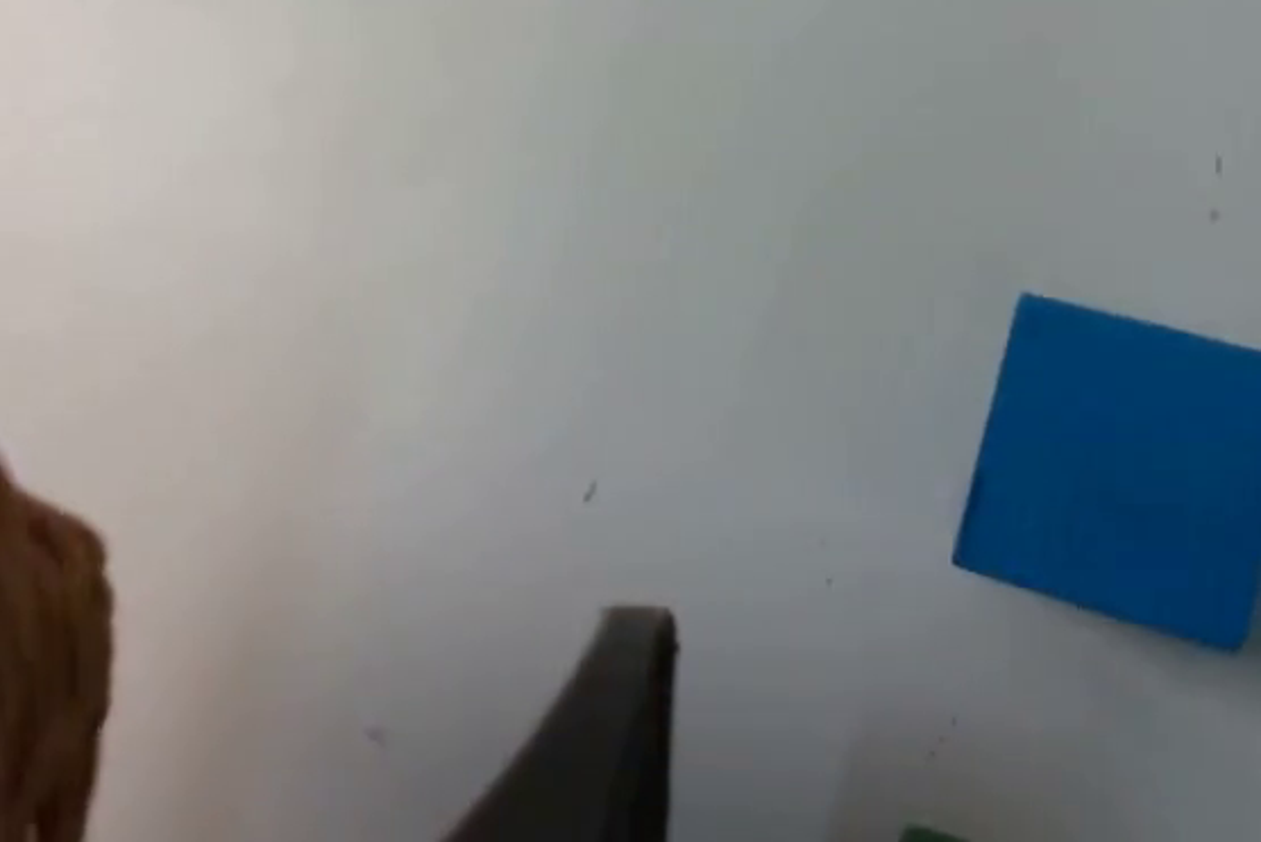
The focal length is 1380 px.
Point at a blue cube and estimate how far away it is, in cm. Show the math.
Location: (1137, 439)
Edges: (1096, 609), (1166, 327)
Apparent span = sqrt((1166 - 1096)^2 + (609 - 327)^2) = 291 px
Actual span: about 5.1 cm
Depth = focal length * actual span / apparent span = 1380 * 5.1 / 291 = 24.2 cm
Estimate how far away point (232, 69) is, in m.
0.37
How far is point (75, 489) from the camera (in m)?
0.36
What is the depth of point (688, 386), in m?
0.32
